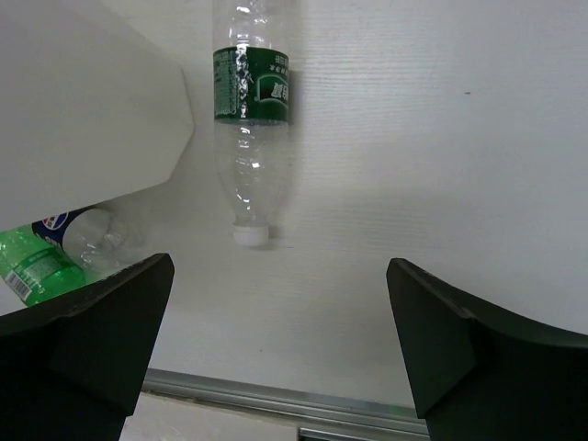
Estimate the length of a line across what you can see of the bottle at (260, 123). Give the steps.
Real span ~ 6.0 cm
Opposite edges: (215, 123), (287, 123)
Span in the image = 287 - 215 = 72 px
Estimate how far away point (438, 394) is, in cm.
9.6
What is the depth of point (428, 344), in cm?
10.4
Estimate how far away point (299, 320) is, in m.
0.367
